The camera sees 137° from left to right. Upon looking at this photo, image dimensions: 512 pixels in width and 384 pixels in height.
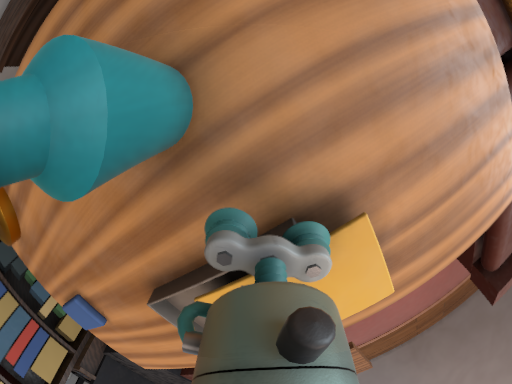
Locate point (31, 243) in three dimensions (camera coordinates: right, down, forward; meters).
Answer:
(-0.378, 0.087, 0.209)

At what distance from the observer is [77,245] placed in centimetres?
19.7

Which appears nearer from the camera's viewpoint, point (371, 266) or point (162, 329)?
point (371, 266)

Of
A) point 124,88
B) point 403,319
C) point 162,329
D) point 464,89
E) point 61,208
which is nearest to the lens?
point 124,88

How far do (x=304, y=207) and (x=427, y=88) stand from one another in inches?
5.98

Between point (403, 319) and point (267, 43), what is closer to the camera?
point (267, 43)

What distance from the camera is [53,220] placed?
7.30 inches

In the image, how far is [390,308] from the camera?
4.421 feet

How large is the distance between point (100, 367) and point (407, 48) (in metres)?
1.939

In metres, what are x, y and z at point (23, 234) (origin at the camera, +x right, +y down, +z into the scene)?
(-0.399, 0.073, 0.204)

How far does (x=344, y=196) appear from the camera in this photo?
16.3cm

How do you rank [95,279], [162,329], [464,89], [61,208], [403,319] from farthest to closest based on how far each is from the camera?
1. [403,319]
2. [162,329]
3. [95,279]
4. [61,208]
5. [464,89]

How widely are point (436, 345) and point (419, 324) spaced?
453mm

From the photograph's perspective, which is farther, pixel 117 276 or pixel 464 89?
pixel 117 276

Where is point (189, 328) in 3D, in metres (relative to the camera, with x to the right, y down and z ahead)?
(-0.023, 0.048, 0.062)

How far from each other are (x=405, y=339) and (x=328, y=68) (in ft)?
9.759

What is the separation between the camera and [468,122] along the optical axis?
13.0cm

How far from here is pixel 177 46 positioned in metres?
0.122

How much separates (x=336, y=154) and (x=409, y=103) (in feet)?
0.261

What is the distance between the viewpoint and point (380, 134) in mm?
143

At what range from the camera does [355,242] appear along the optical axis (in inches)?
5.51

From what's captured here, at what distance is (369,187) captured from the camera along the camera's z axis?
0.524ft

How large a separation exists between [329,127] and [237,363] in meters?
0.147
